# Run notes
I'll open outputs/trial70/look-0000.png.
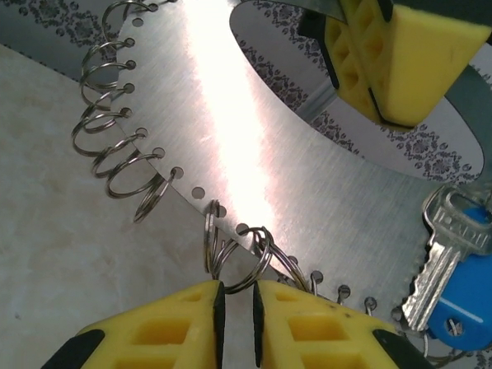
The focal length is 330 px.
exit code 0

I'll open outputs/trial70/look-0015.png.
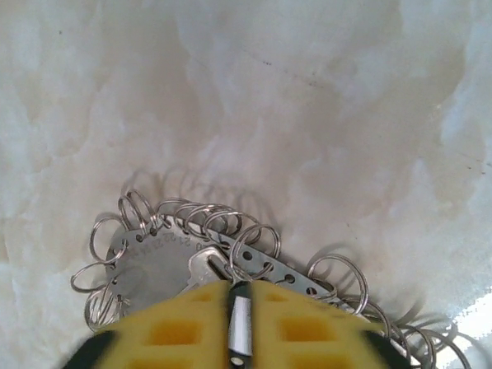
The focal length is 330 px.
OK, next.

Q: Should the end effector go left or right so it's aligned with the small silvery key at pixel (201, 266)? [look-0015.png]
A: left
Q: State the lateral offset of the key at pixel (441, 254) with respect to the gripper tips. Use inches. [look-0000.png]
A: 2.9 right
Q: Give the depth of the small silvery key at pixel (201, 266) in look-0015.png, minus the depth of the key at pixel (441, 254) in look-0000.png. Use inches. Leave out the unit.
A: 0.9
